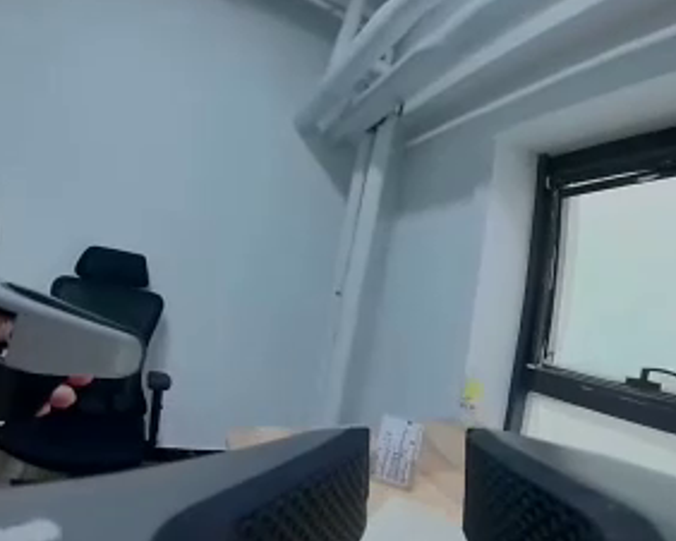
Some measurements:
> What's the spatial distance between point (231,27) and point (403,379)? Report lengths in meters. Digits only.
2.14
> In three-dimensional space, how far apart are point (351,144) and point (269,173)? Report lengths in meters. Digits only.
0.55
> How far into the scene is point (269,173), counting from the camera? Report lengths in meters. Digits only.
2.00
